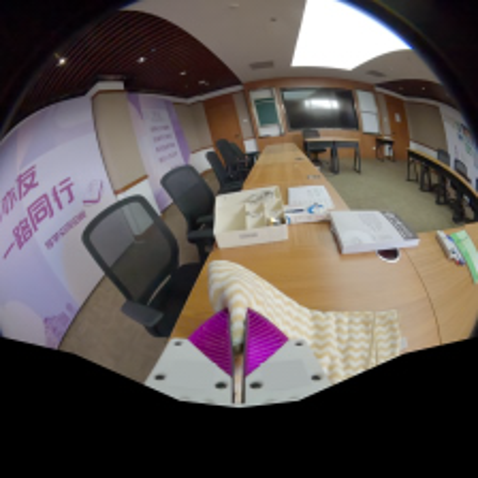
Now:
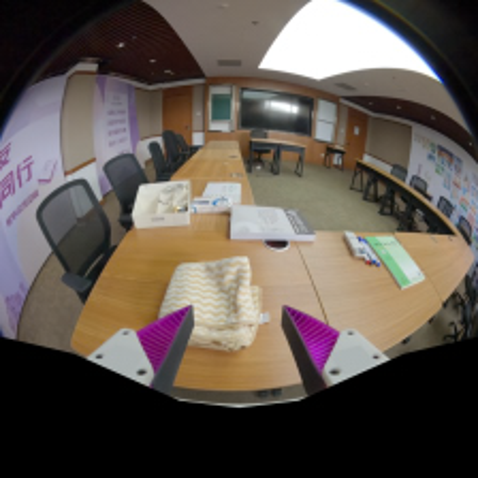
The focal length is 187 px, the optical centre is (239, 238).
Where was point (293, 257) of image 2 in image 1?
[407, 267]
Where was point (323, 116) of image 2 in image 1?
[364, 107]
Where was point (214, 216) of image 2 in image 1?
[312, 226]
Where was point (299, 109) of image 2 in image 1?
[339, 103]
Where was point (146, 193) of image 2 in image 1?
[225, 204]
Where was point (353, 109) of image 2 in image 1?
[388, 96]
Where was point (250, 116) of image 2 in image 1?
[296, 116]
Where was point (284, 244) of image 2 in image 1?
[395, 253]
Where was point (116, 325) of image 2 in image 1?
hidden
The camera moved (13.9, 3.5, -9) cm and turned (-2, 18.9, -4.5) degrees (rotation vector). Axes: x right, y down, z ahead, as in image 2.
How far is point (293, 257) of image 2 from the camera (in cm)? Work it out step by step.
Match in image 1: (407, 267)
Lens distortion: too large to triangulate
Depth by eye ≈ 53.2 cm
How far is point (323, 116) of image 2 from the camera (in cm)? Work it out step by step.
Match in image 1: (364, 107)
Lens distortion: too large to triangulate
Depth by eye ≈ 460.2 cm
